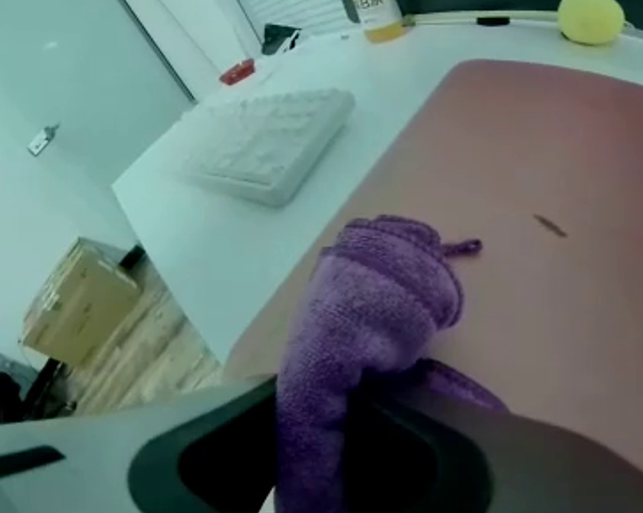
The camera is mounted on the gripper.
Measured from the camera, the farther of pixel (x=265, y=192) and the purple cloth at (x=368, y=331) is pixel (x=265, y=192).
The distance from the camera to pixel (x=135, y=323) is 1411 mm.
In this image, the depth of pixel (x=475, y=119) is roughly 187 mm.
From the viewpoint of this photo, pixel (x=309, y=345) is 82 mm away.
The distance from pixel (x=421, y=116) to the purple cloth at (x=368, y=331) is 211 mm.
